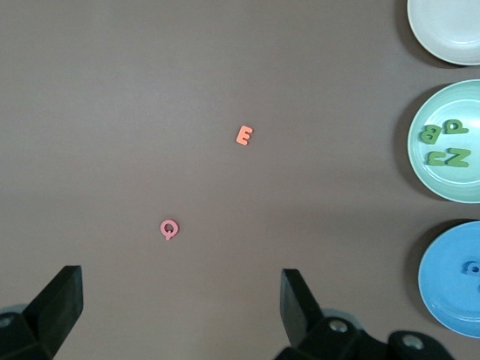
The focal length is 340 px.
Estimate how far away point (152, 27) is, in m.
0.61
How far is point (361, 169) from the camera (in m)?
0.58
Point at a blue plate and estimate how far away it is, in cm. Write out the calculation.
Pixel: (449, 266)
Edge pixels: (449, 230), (449, 328)
Size in pixels = 328 - 230 = 98 px
Real size ≈ 16.6 cm
Distance = focal length * real size / size in pixels = 340 * 16.6 / 98 = 57.6 cm
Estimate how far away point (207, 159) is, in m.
0.62
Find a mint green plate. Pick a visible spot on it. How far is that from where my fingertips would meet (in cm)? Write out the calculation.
Where the fingertips would meet: pixel (182, 285), depth ≈ 16.4 cm
Mint green plate: pixel (443, 135), depth ≈ 55.8 cm
Ahead = object depth - fingertip depth = 55.8 - 16.4 = 39.4 cm
Right of the fingertips ≈ 41.1 cm
Down from the fingertips ≈ -9.9 cm
Total distance = sqrt(ahead^2 + right^2 + down^2) = sqrt(39.4^2 + 41.1^2 + (-9.9)^2) = 57.8 cm
